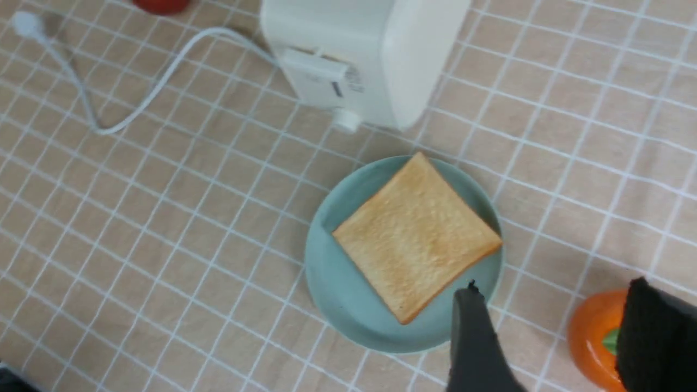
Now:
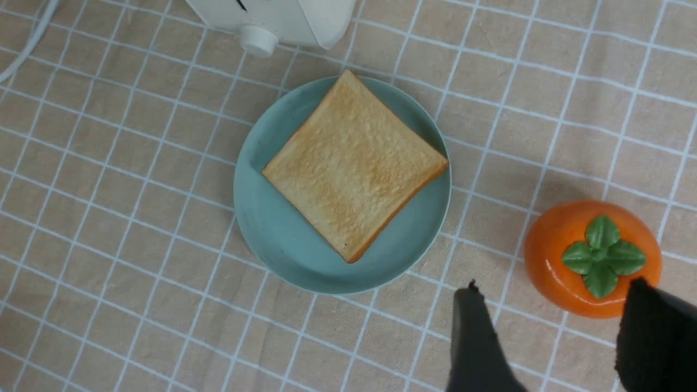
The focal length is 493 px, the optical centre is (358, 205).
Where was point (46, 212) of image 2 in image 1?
[136, 250]
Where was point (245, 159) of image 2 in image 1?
[318, 220]
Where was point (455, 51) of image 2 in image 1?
[517, 142]
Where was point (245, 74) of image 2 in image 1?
[327, 145]
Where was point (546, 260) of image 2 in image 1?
[587, 341]
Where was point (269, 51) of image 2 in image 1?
[353, 130]
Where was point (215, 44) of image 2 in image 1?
[302, 118]
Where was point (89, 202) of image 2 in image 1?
[176, 245]
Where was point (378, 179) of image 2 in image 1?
[437, 250]
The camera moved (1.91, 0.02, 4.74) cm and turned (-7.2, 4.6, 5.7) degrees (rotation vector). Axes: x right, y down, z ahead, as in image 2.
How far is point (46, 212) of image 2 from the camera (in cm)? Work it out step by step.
Match in image 1: (136, 250)
Lens distortion: small
Corrected for the turn = (136, 250) rotated by (7.2, -4.6, -5.7) degrees = (91, 213)
Disparity in x = 91 - 46 = 45 px
Pixels from centre = 91 - 358 = -267 px
Depth = (focal length * move right - pixels from centre * move ahead) / disparity = (493 * 1.91 - (-267) * 4.74) / 45 = (941.63 - (-1265.58)) / 45 = 2207.21 / 45 = 49.0 cm
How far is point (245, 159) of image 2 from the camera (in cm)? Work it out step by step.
Match in image 1: (318, 220)
Lens distortion: small
Corrected for the turn = (318, 220) rotated by (7.2, -4.6, -5.7) degrees = (276, 164)
Disparity in x = 276 - 245 = 31 px
Pixels from centre = 276 - 358 = -82 px
Depth = (focal length * move right - pixels from centre * move ahead) / disparity = (493 * 1.91 - (-82) * 4.74) / 31 = (941.63 - (-388.68)) / 31 = 1330.31 / 31 = 42.9 cm
